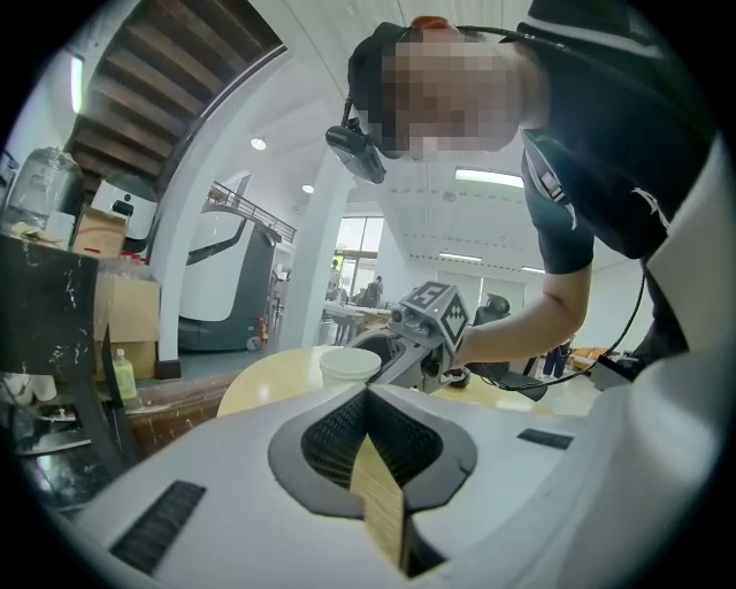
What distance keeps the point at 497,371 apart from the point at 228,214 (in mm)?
2536

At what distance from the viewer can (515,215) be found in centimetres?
248.5

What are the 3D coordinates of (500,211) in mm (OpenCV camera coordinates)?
(2395, -1509, 2527)

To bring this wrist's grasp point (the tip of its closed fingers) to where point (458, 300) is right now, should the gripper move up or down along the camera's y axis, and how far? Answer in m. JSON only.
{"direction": "up", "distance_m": 0.045}

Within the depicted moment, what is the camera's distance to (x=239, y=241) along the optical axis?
3.706ft

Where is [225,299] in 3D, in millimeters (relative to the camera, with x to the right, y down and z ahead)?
(-1059, 39, 1090)

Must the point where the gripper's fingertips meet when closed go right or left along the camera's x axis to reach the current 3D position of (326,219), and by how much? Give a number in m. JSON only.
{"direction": "left", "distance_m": 0.362}

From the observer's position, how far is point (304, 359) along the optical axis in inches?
16.48

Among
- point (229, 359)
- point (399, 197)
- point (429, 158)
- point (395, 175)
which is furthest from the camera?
point (399, 197)

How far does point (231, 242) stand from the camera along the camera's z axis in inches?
42.28

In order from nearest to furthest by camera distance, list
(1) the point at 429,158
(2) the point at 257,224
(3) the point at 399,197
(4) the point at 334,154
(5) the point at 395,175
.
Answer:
1. (2) the point at 257,224
2. (4) the point at 334,154
3. (1) the point at 429,158
4. (5) the point at 395,175
5. (3) the point at 399,197

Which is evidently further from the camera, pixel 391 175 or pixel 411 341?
pixel 391 175

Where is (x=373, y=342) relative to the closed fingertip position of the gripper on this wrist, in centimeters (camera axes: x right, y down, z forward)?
(-0.1, 1.6, 13.9)

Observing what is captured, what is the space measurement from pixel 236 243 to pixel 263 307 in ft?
1.956

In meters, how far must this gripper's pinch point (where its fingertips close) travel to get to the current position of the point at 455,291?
0.167

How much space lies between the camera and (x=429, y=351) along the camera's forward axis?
19.8cm

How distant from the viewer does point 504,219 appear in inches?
106.74

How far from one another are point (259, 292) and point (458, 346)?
154.8cm

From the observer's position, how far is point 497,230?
317.8 centimetres

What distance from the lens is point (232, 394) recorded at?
0.207 m

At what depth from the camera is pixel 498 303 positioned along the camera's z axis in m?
1.452

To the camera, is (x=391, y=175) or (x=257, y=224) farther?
(x=391, y=175)

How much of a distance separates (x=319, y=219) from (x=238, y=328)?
1.123 meters

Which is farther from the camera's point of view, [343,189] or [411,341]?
[343,189]

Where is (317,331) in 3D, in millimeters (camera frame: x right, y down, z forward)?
(-454, 339, 1524)

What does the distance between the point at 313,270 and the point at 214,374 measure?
0.999 metres

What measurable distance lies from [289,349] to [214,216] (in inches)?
46.51
